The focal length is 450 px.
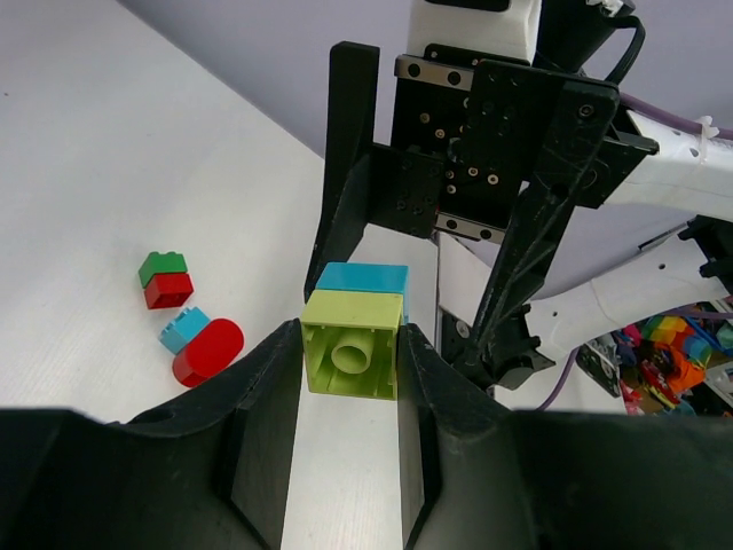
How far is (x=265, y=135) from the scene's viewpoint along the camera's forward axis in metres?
0.632

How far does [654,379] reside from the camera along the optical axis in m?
2.686

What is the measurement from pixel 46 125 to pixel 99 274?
16.4 centimetres

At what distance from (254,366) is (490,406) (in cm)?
5.4

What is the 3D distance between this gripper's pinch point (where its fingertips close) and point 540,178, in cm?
10.8

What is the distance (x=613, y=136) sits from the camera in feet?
0.943

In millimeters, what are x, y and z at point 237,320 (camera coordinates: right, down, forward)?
(-127, 39, 458)

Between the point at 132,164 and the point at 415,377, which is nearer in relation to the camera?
the point at 415,377

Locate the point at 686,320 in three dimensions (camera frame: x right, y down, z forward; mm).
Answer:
(1932, 227, 2636)

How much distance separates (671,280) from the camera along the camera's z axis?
0.443 meters

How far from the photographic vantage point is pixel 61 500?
0.038 m

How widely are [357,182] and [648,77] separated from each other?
572 mm

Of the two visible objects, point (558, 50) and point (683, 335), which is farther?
point (683, 335)

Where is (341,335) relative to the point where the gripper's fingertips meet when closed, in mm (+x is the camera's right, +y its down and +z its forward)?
(-1, 0, -4)

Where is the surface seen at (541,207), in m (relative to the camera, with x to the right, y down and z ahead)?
(0.075, -0.031, 0.187)

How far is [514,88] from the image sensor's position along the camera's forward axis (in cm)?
19.3

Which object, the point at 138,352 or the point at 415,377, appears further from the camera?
the point at 138,352

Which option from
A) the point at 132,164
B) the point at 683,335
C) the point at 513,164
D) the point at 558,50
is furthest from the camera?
the point at 683,335

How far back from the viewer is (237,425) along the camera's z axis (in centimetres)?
7.6

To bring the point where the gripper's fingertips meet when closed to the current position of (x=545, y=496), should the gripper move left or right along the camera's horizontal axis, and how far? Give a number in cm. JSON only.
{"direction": "right", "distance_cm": 1.9}

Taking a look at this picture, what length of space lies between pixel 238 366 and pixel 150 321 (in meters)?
0.335

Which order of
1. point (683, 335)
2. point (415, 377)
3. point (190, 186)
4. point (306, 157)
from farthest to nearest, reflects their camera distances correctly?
point (683, 335), point (306, 157), point (190, 186), point (415, 377)

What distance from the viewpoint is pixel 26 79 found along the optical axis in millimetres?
434

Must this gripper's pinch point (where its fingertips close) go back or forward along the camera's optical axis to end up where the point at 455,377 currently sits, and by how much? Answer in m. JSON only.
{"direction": "back", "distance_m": 0.052}

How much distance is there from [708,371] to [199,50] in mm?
3580

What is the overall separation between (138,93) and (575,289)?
0.561 m

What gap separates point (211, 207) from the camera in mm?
507
